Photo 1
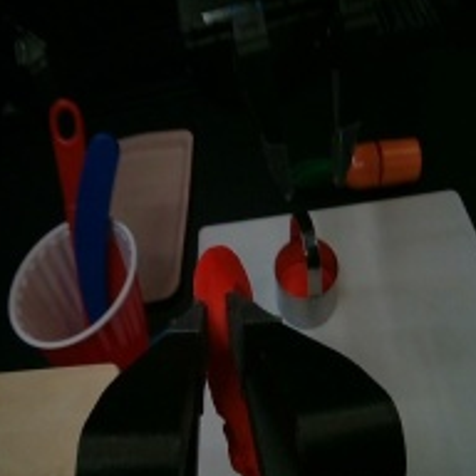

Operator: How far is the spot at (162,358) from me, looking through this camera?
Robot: Roughly 97 mm
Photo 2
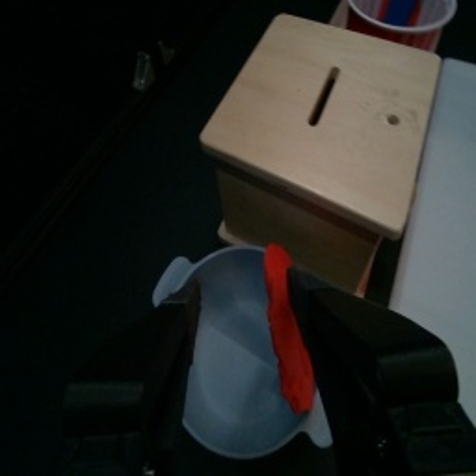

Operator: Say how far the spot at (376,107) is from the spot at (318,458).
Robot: Roughly 213 mm
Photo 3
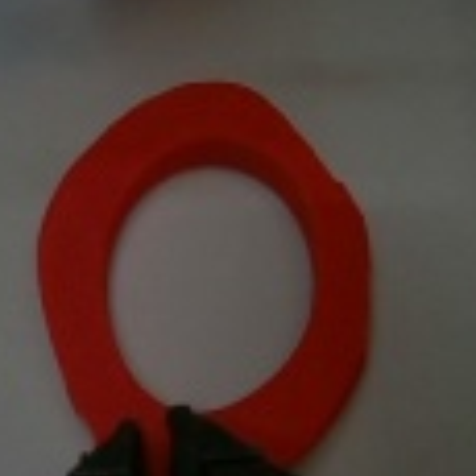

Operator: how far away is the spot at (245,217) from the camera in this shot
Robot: Roughly 168 mm
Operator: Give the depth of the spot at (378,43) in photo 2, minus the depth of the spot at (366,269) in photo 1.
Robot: -126 mm
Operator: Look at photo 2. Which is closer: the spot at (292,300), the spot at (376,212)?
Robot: The spot at (292,300)
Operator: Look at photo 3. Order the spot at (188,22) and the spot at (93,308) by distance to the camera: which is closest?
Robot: The spot at (93,308)
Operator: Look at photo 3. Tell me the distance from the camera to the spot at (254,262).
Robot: Roughly 163 mm
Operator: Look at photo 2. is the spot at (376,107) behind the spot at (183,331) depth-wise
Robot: Yes
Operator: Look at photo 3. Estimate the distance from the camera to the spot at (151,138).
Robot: Roughly 170 mm
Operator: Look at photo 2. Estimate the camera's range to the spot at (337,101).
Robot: Roughly 232 mm
